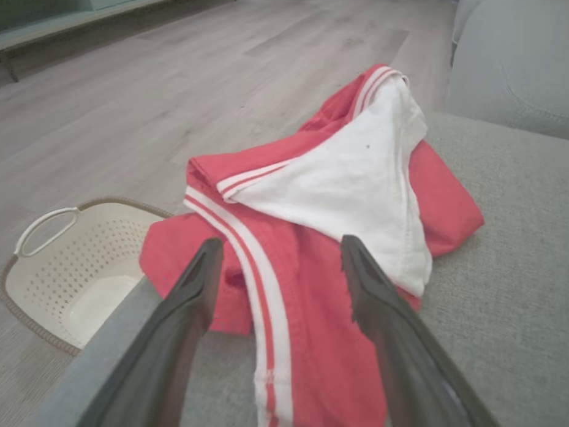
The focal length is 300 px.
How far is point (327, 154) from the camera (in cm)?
18.1
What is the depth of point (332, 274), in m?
0.149
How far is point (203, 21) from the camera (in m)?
2.005
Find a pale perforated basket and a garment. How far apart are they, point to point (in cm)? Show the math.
Pale perforated basket: pixel (72, 261), depth ~ 53.3 cm
Garment: pixel (330, 188), depth ~ 17.0 cm
Difference in the image plane ~ 41.5 cm
Depth difference = 53.3 - 17.0 = 36.3 cm
Total distance = sqrt(difference in the image plane**2 + depth difference**2) = sqrt(41.5**2 + 36.3**2) = 55.1 cm
